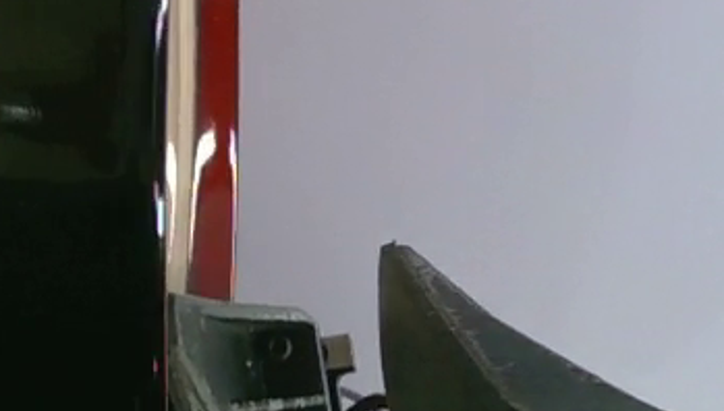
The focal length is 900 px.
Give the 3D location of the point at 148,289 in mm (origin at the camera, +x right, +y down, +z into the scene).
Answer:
(-19, 7, 77)

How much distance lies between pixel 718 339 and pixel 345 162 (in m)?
0.391

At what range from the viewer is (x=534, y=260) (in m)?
0.889

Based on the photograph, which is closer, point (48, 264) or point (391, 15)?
point (48, 264)

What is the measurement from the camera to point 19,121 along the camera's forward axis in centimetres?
7.3

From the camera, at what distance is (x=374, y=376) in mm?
888

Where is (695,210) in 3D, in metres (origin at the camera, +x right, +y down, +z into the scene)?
(0.313, 0.002, 0.893)

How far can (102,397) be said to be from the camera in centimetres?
8.1

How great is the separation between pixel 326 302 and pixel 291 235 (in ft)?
0.237

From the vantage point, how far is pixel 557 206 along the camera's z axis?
2.903 ft

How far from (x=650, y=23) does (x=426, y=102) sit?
22.6 centimetres

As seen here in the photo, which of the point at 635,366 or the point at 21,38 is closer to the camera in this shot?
the point at 21,38

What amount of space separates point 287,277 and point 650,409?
798 mm

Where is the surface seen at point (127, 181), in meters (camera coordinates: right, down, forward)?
(-0.020, -0.002, 0.074)

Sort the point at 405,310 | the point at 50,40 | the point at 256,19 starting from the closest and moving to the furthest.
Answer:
the point at 50,40, the point at 405,310, the point at 256,19

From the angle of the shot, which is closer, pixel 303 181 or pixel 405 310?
pixel 405 310

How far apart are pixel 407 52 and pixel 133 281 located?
2.633 feet

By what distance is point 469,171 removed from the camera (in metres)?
0.877

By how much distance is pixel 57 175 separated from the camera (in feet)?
0.243

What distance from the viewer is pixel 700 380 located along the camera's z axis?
910 millimetres

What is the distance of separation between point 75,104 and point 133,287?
1.6cm

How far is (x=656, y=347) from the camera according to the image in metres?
0.904

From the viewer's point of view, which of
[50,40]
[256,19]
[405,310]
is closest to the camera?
[50,40]
